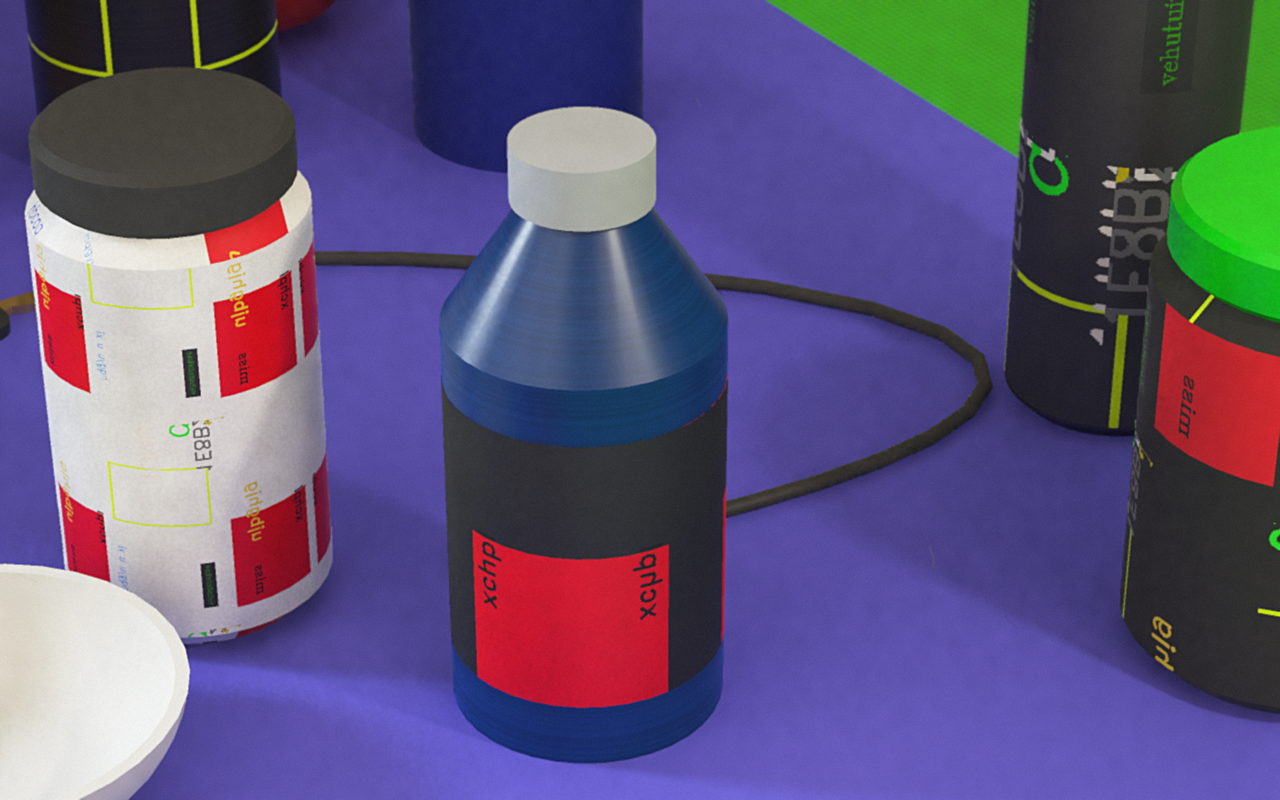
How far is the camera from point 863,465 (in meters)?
0.782

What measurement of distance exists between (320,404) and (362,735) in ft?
0.250

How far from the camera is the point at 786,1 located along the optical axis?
311.6 centimetres

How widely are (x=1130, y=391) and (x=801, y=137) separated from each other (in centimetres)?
18.9

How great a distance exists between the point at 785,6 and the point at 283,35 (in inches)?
83.83

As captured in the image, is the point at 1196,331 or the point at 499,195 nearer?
the point at 1196,331

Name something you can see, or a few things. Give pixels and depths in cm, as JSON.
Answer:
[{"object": "jar", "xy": [182, 345], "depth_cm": 67.7}]

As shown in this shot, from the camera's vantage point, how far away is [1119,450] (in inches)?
31.29

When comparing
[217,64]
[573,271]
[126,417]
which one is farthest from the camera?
[217,64]

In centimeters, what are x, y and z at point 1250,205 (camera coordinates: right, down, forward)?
(12.7, -4.0, 66.5)

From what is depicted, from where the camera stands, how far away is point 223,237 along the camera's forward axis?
67.3cm

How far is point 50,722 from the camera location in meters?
0.692

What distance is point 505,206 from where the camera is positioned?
90.8 cm

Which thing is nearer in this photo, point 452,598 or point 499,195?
point 452,598

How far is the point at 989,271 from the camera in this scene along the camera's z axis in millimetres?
874

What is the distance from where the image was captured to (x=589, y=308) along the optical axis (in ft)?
2.094

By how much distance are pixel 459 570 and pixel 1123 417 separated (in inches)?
7.77

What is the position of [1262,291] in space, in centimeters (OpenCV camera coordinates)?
(12.7, -2.2, 64.9)
